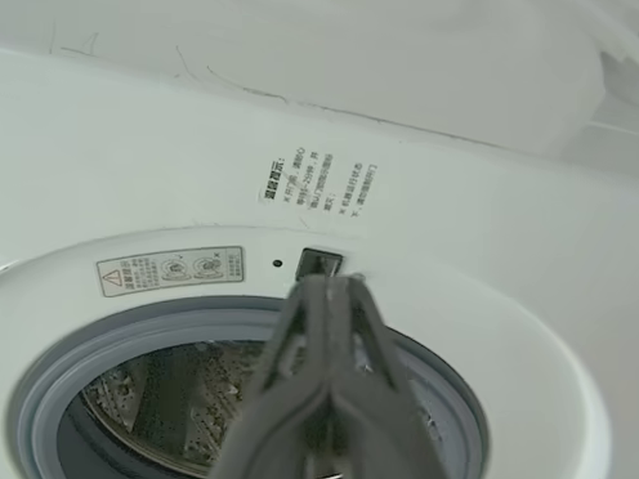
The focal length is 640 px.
The image puts the spot at (220, 304) at a depth of 366 millimeters.
Between the spot at (196, 395) and the spot at (509, 349), the greater distance from the camera belongs to the spot at (196, 395).
The difference in camera distance, the spot at (541, 39) minus the spot at (374, 32), is 82 millimeters.
From the viewpoint of this photo, the spot at (284, 126) is 274 millimeters away.
The spot at (345, 147) is at a depth of 281 millimeters.
Straight-line distance, the spot at (509, 349) to the spot at (196, 395): 489 millimeters.
